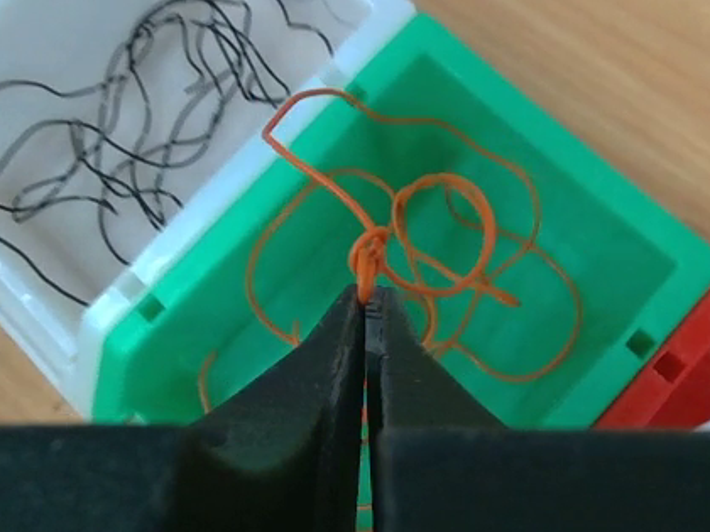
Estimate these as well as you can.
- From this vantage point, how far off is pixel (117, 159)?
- It's roughly 30.8 centimetres from the lens.
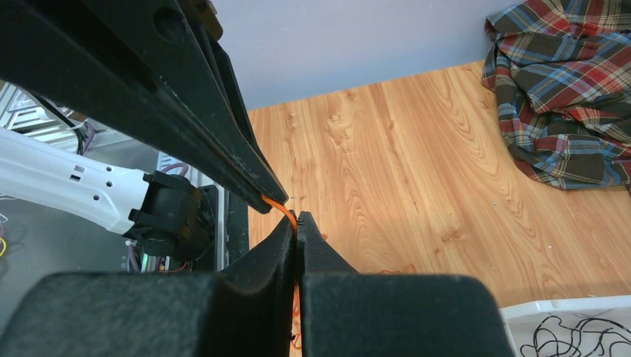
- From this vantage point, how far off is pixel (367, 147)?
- It's roughly 53.4 centimetres from the lens.
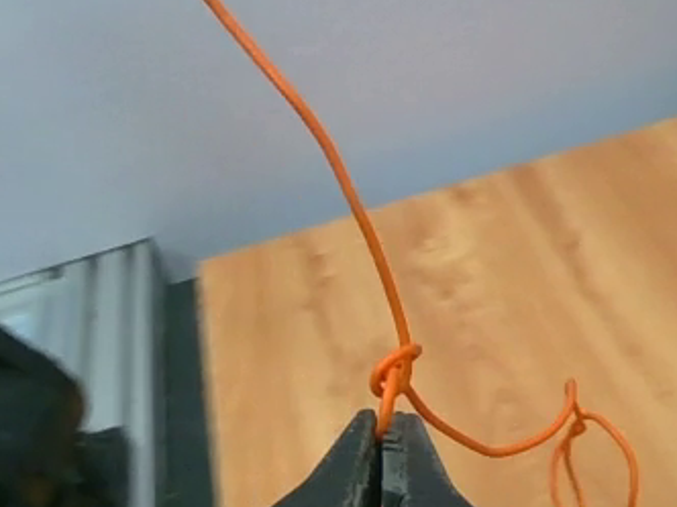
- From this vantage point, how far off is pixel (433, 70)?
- It's roughly 67.3 centimetres from the lens.
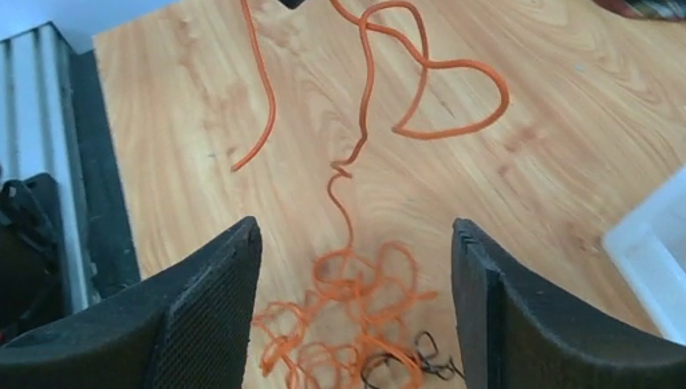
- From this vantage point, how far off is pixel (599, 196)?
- It's roughly 36.9 centimetres from the lens.
